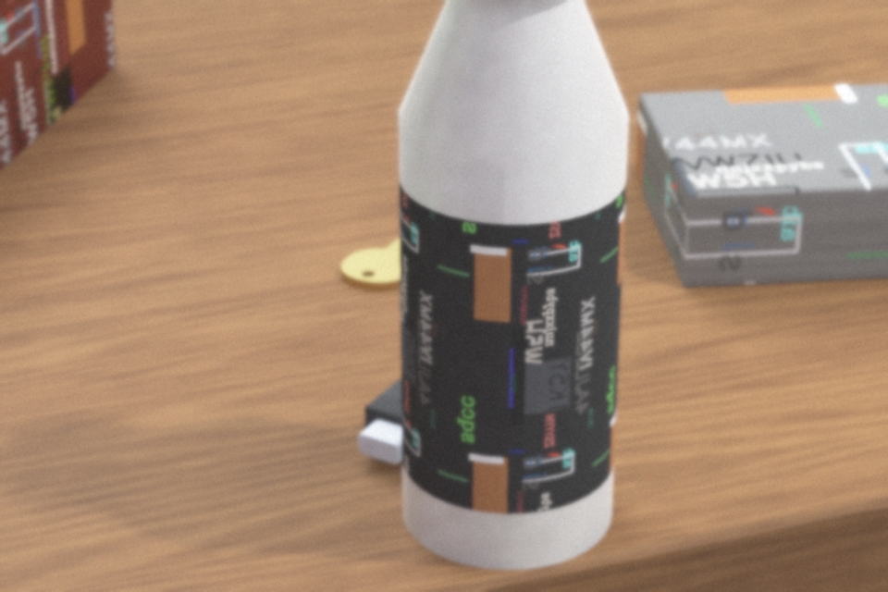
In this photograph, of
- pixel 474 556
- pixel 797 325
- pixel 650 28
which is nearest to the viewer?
pixel 474 556

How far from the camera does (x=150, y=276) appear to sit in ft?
2.050

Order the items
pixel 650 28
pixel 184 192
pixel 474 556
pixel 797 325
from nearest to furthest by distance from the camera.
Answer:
pixel 474 556 → pixel 797 325 → pixel 184 192 → pixel 650 28

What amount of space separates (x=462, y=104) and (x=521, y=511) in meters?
0.096

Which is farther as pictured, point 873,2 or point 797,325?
point 873,2

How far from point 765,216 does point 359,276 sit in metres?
0.115

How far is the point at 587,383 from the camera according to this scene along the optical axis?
0.480 meters

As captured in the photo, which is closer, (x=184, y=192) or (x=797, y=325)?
(x=797, y=325)

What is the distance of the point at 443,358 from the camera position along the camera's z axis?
47.5 centimetres

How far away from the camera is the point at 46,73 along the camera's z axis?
2.336 ft

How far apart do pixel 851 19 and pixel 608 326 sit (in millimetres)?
367

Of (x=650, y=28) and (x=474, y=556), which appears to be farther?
(x=650, y=28)

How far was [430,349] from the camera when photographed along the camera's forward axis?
0.477 metres

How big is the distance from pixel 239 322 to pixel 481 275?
0.153 metres

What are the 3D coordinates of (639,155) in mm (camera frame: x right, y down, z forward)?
(60, -43, 674)

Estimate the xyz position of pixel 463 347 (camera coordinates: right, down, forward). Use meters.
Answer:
(0.004, 0.011, 0.471)

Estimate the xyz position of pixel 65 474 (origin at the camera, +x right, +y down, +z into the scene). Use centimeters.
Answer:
(-9.2, 4.3, 53.1)

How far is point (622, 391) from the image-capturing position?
0.566 meters

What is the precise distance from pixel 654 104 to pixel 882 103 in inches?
2.73

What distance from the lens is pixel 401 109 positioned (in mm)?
468

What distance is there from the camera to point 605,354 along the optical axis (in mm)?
482

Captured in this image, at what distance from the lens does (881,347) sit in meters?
0.588

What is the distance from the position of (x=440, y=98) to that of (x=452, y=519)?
0.326ft
